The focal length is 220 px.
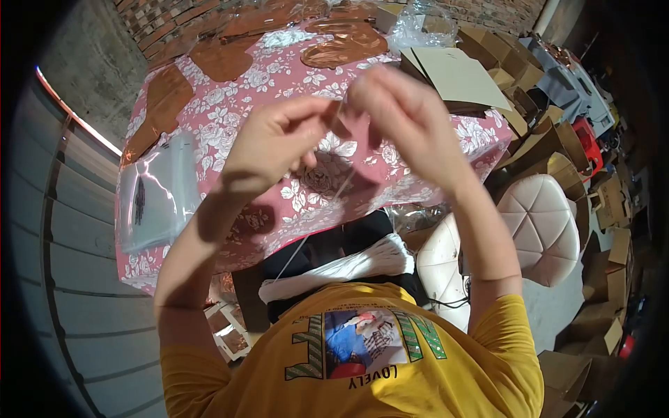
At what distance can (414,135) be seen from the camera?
0.428ft

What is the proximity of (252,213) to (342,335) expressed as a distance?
0.219m

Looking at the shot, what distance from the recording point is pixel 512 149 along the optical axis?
851 mm

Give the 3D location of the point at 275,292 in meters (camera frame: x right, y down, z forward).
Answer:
(-0.155, 0.226, 0.487)

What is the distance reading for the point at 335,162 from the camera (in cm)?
34.3

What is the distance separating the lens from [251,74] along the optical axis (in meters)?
0.417

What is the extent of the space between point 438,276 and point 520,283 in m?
0.419

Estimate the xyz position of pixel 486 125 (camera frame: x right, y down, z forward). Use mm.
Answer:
(337, -174, 375)

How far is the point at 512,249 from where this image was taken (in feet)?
0.668

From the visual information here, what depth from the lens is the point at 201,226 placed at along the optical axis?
0.175 meters

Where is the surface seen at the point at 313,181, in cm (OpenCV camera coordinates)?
(-3.8, -3.1, 33.3)

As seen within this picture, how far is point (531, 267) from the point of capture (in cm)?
51.4

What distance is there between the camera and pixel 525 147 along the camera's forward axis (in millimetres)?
812

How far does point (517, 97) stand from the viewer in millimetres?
1137

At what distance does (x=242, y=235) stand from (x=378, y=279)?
326 mm
